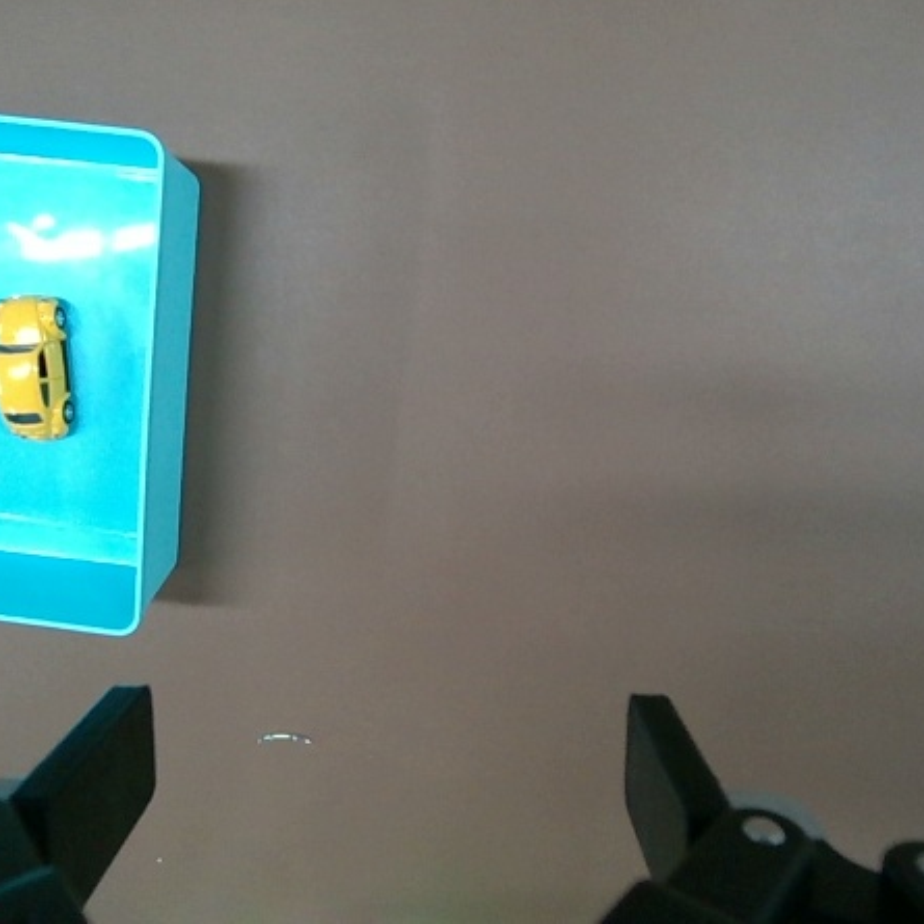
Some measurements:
The forward offset of the bin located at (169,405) from the gripper's fingertips along the gripper's pointing direction is 399 millimetres.
Before approaching the bin, the arm must first move 180 millimetres to the left and 47 millimetres up.
